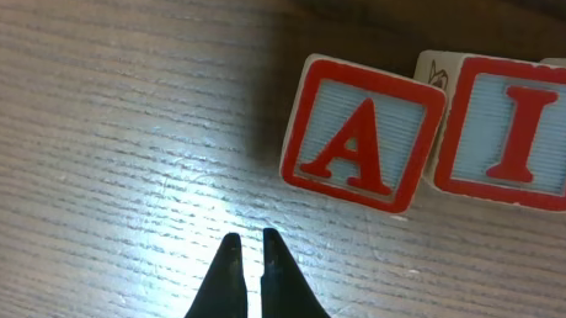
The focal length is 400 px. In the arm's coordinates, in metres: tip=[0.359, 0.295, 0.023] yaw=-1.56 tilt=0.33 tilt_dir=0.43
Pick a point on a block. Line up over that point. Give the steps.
Block: pixel (366, 114)
Going straight down, the gripper lands at: (254, 221)
Error right in the picture ≈ 0.027 m
Error up in the picture ≈ 0.038 m
Picture right, in the arm's axes = (cos(yaw), sin(yaw)) = (cos(-1.56), sin(-1.56)) = (0.011, -1.000)
Picture up, in the arm's axes = (-sin(yaw), cos(yaw)) = (1.000, 0.011)
Move = error right × picture right + error up × picture up = 0.027 × (0.011, -1.000) + 0.038 × (1.000, 0.011) = (0.038, -0.027) m
New position = tip + move = (0.359, 0.295) + (0.038, -0.027) = (0.397, 0.268) m
Distance to move = √(0.038² + (-0.027)²) = 0.047 m
Lined up before moving (within 0.02 m)? 0.047 ≥ 0.02, so no
